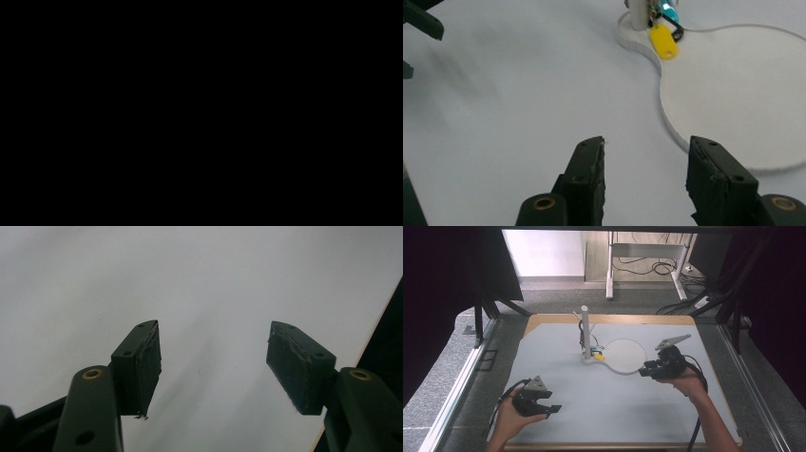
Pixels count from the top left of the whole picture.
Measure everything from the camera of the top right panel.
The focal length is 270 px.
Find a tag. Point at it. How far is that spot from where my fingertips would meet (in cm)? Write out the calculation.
Where the fingertips would meet: pixel (645, 158), depth ≈ 11.2 cm
Tag: pixel (662, 41), depth ≈ 29.3 cm
Ahead = object depth - fingertip depth = 29.3 - 11.2 = 18.1 cm
Right of the fingertips ≈ 3.3 cm
Down from the fingertips ≈ -11.8 cm
Straight-line distance = √(ahead² + right² + down²) = √(18.1² + 3.3² + (-11.8)²) = 21.9 cm
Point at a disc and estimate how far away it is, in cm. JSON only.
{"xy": [759, 95], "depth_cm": 25.6}
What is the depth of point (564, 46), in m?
0.340
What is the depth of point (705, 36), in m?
0.301
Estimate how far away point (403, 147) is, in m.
0.311
